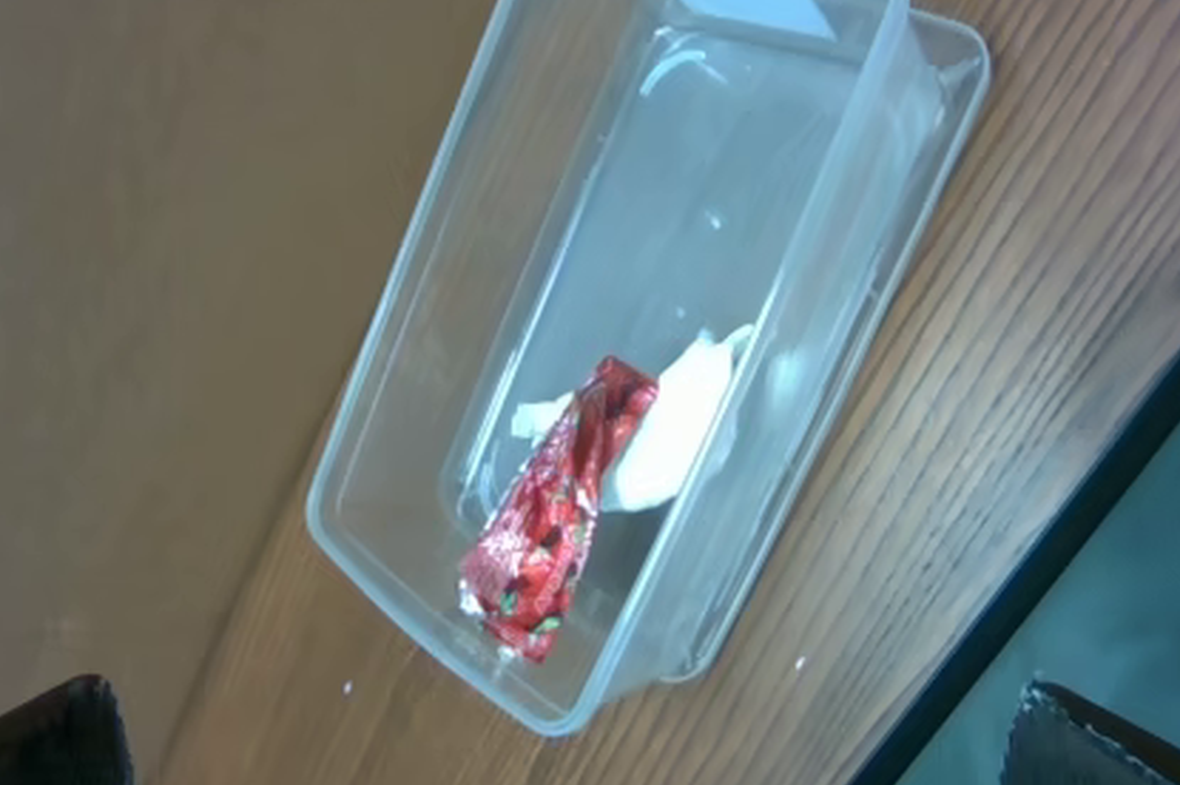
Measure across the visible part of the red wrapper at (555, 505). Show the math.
Real size: about 13.2 cm
Endpoints: (493, 631), (626, 364)
Size in the image = sqrt((626 - 493)^2 + (631 - 364)^2) = 298 px
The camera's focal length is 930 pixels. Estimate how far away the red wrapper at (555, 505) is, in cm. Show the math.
Depth = focal length * real size / size in the image = 930 * 13.2 / 298 = 41.2 cm
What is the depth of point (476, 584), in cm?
41.2
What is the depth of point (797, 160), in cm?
42.6
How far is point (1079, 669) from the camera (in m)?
0.341
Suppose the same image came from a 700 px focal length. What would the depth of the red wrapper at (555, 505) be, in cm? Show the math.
Depth = focal length * real size / size in the image = 700 * 13.2 / 298 = 31.0 cm
